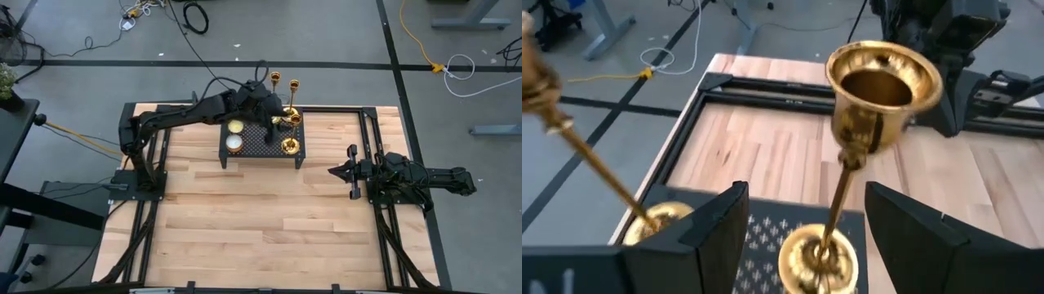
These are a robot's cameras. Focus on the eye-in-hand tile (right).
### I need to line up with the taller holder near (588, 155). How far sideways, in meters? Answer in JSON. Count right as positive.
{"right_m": -0.112}

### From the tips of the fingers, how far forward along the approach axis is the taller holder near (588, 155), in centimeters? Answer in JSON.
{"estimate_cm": 3.0}

